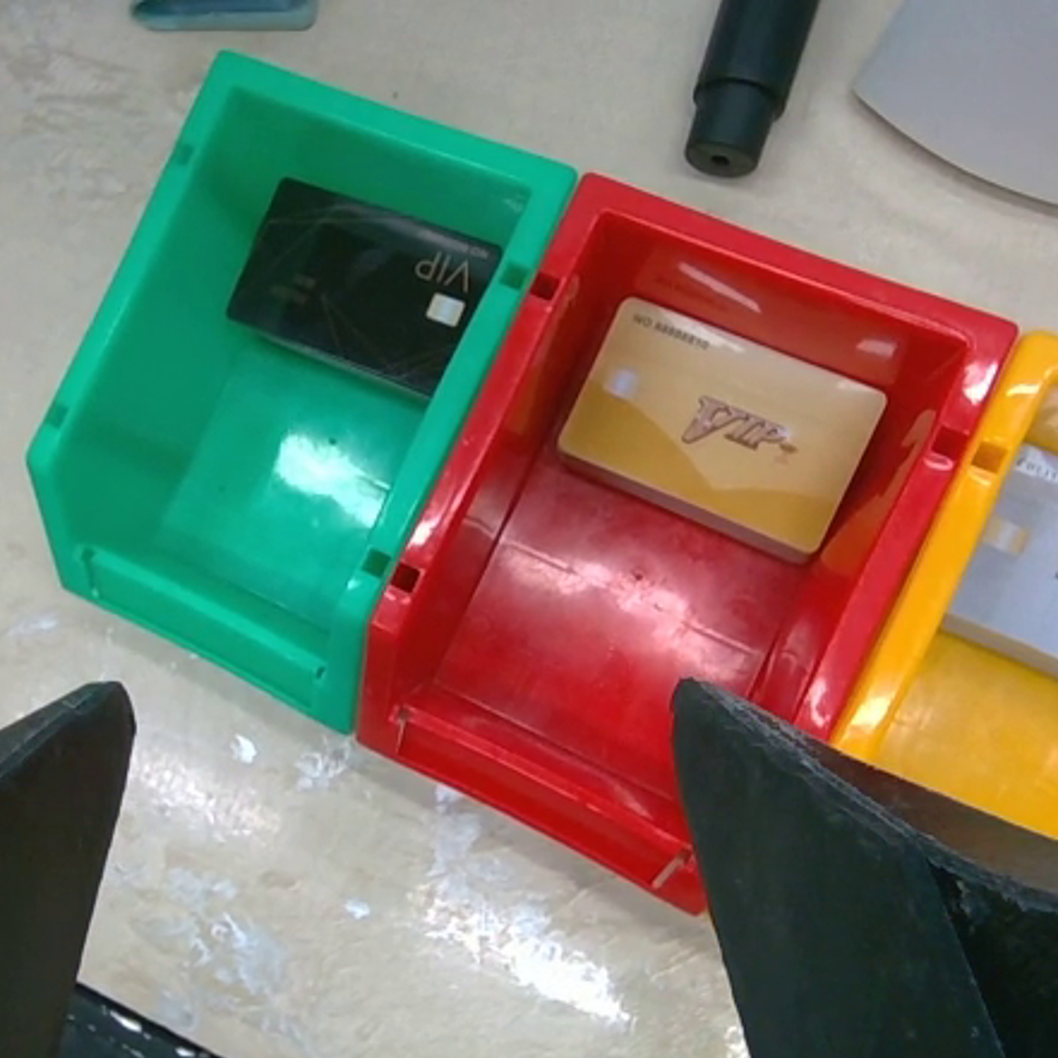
true width of the red bin at (543, 617) (centimetres):
11.8
length (the red bin at (543, 617)) (centimetres):
17.8
the green bin at (233, 485) len (centimetres):
18.1
foreground pick, the pale greyish card at (1054, 593) vs the dark card at (351, 281):
pale greyish card
the yellow bin at (965, 720) observed depth (centimetres):
29.8
d(the pale greyish card at (1054, 593), the red bin at (543, 617)) (centimetres):
15.2
